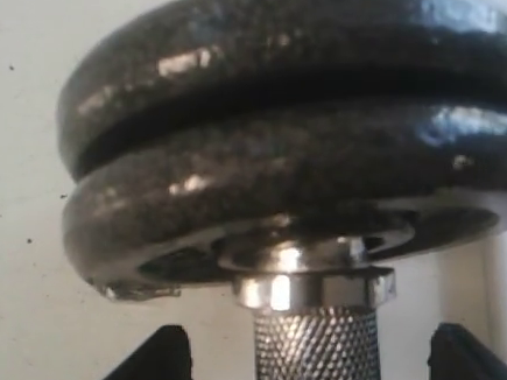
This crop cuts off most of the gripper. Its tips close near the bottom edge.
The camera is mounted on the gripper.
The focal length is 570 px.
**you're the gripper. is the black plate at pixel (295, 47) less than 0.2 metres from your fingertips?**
yes

